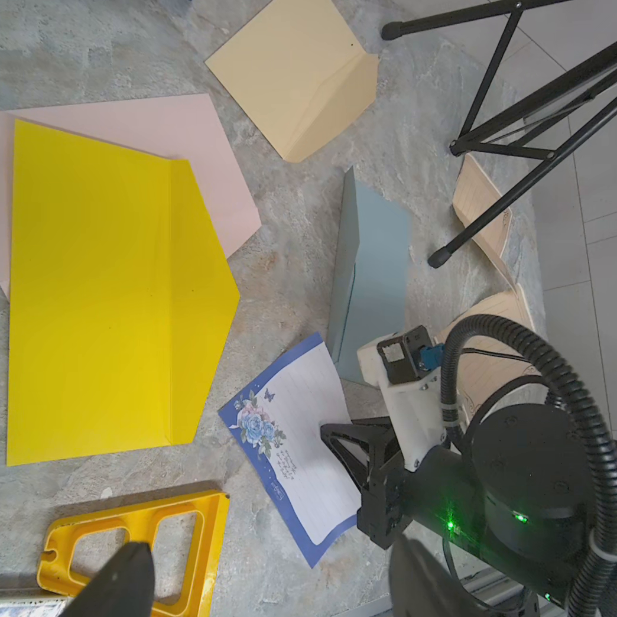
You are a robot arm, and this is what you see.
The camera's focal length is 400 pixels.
### what in-plane offset gets the end effector aligned with the pink envelope at <169, 127> in the wrist cam view
Left: 91 mm and up: 79 mm

### The gripper needs to line up with the yellow envelope at <122, 285>; what side-to-side move does that take?
Left: 116 mm

### How far in front of the end effector tip, along its axis, is the yellow envelope at <122, 285>?
225 mm

### how far forward along the approach axis is the pink envelope at <169, 127> relative to the finger tips
320 mm

